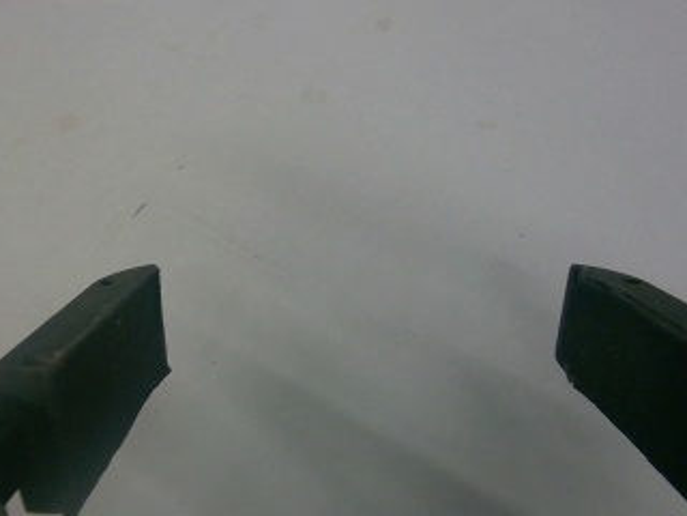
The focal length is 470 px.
distance from camera to the spot at <153, 61>? Tell me briefly.
Its depth is about 17.5 centimeters.
Distance of the spot at <490, 433> from the lens? Tell me briefly.
Estimated at 11.4 centimeters.
Give an estimate of the distance between the spot at <275, 80> and the spot at <278, 110>. Tell me briefly.
Estimated: 1.5 centimeters.
